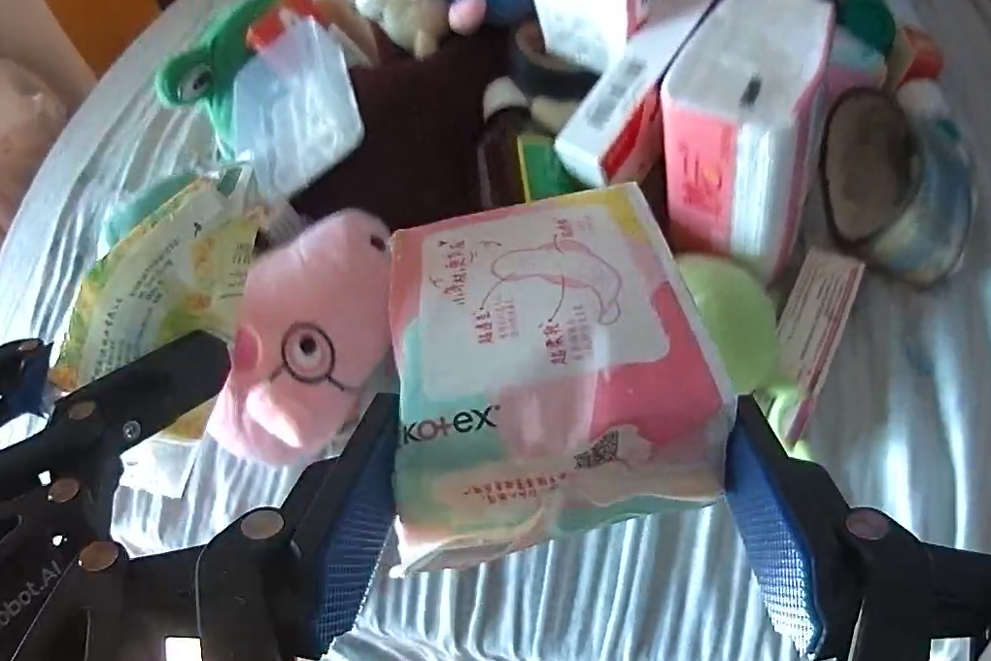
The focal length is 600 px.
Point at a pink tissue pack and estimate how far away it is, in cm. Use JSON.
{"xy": [563, 384], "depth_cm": 11.2}
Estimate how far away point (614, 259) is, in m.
0.13
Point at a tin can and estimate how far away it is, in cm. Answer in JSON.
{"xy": [898, 191], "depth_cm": 22.9}
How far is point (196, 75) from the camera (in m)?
0.26
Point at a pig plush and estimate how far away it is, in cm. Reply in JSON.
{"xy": [310, 340], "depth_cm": 21.4}
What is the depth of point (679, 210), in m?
0.22
